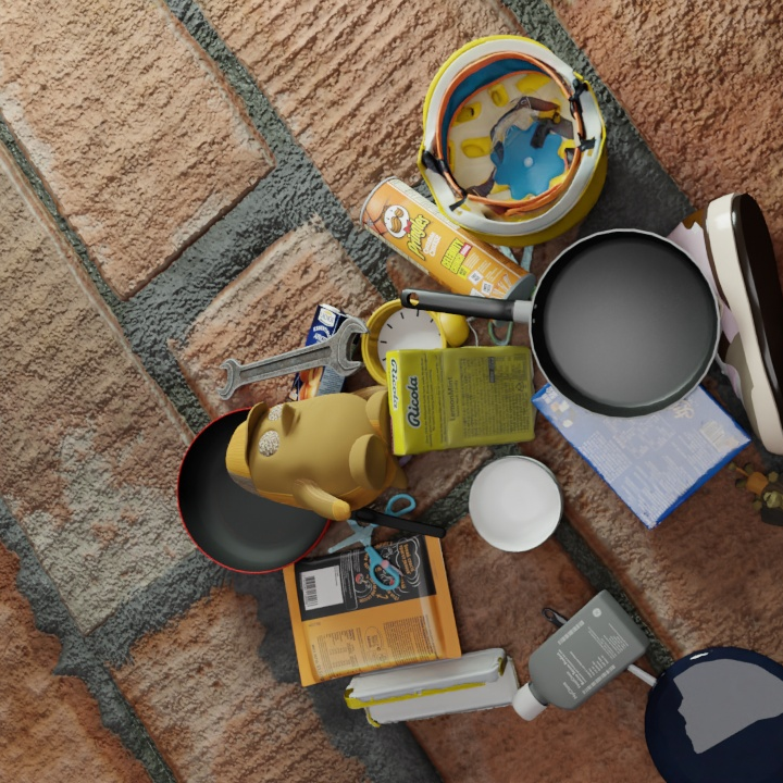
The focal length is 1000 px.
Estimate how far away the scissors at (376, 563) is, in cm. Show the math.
Edge pixels: (415, 500), (368, 573)
Real size across the line of sight ≈ 10.9 cm
Apparent size = √((415 − 368)² + (573 − 500)²) = 87 px
Depth = focal length × real size / apparent size = 1000 × 10.9 / 87 = 125.3 cm
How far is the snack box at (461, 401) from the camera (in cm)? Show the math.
Edge pixels: (388, 401), (532, 401)
Real size across the line of sight ≈ 16.9 cm
Apparent size = 532 − 388 = 144 px
Depth = focal length × real size / apparent size = 1000 × 16.9 / 144 = 117.4 cm
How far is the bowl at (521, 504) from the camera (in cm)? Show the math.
Edge pixels: (515, 455), (515, 552)
Real size across the line of sight ≈ 11.7 cm
Apparent size = 552 − 455 = 97 px
Depth = focal length × real size / apparent size = 1000 × 11.7 / 97 = 120.6 cm
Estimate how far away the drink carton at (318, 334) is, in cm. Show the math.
Edge pixels: (330, 305), (301, 399)
Real size across the line of sight ≈ 12.5 cm
Apparent size = √((330 − 301)² + (399 − 305)²) = 98 px
Depth = focal length × real size / apparent size = 1000 × 12.5 / 98 = 127.6 cm
